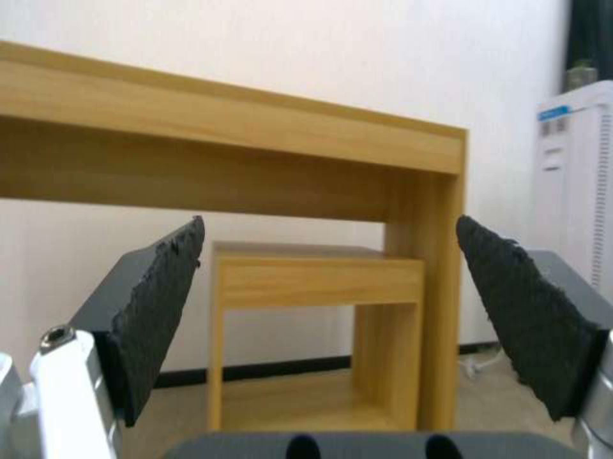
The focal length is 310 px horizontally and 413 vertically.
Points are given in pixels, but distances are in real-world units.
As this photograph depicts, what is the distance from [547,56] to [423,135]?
166.2 centimetres

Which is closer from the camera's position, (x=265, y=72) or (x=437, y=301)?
(x=437, y=301)

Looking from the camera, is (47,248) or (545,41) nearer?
(47,248)

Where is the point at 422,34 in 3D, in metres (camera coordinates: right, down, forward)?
(0.575, -0.719, 1.548)

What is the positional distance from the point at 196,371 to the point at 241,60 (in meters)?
0.976

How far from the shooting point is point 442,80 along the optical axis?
1.599 m

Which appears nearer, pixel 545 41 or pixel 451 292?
pixel 451 292

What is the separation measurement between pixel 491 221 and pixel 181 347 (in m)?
1.636

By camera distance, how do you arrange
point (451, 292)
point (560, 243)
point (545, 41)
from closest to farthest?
point (451, 292)
point (560, 243)
point (545, 41)

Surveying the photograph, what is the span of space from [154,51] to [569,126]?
5.179ft

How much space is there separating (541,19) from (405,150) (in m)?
1.713

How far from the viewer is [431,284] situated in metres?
0.875

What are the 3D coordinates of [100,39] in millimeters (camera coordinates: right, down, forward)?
(-760, -518, 1142)

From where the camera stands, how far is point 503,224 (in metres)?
1.744

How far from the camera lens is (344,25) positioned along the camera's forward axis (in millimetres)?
1419

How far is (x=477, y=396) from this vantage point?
1.226 metres

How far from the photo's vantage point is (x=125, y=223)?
3.781 feet

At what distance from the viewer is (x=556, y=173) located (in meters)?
1.173

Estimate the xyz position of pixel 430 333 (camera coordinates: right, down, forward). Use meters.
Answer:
(0.344, 0.224, 0.868)

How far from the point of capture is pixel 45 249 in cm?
107.6

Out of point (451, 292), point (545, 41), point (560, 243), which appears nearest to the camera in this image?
point (451, 292)

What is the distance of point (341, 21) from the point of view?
141.3cm

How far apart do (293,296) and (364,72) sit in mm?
1040
